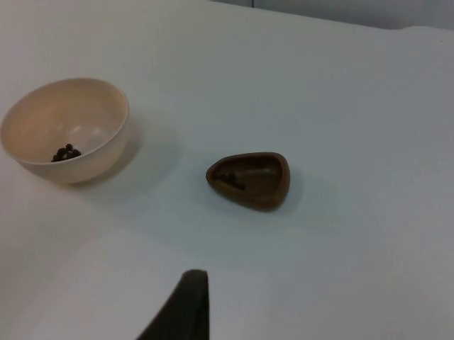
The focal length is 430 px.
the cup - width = 0.065 m.
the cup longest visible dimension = 0.092 m.
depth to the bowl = 0.560 m.
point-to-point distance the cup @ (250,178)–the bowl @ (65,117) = 0.255 m.
